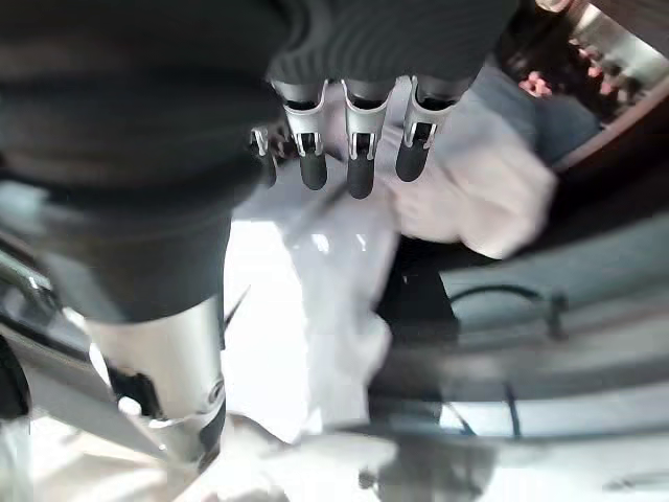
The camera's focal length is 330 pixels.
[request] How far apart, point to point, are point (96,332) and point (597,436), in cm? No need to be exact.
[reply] About 24 centimetres apart.
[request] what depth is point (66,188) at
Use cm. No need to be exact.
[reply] Around 5 centimetres.
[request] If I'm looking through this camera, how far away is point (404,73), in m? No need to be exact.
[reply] Its depth is about 0.07 metres.
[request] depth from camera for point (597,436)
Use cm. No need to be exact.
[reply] I'd say 18 centimetres.
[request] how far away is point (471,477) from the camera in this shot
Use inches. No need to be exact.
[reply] 7 inches.
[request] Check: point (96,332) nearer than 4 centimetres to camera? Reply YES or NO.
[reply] NO
